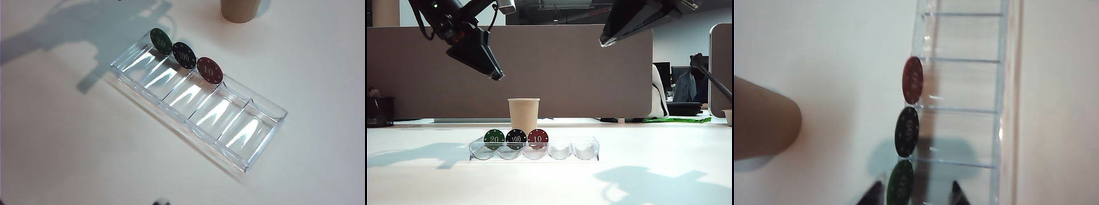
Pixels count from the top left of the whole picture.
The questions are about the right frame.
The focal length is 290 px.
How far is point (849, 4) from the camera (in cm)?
28.0
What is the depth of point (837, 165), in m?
0.246
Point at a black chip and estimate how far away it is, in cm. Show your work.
Pixel: (906, 131)
Edge pixels: (905, 157), (908, 106)
Size in pixels = √((908 − 905)² + (157 − 106)²) = 51 px
True size ≈ 3.8 cm
Distance = focal length × true size ÷ size in pixels = 290 × 3.8 ÷ 51 = 21.6 cm
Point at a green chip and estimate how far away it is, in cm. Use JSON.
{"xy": [900, 195], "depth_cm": 20.9}
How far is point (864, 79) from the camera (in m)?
0.260
